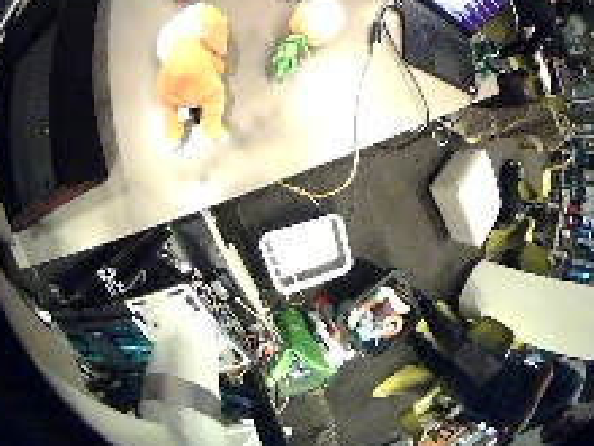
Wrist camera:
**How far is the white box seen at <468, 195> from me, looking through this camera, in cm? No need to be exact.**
100 centimeters

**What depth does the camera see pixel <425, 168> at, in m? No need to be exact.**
1.24 meters

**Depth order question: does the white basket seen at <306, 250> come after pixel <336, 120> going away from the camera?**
yep

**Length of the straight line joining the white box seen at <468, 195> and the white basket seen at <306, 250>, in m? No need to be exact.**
1.04 meters

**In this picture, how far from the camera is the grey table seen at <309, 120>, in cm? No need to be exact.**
33 centimeters

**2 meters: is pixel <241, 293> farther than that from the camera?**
nope

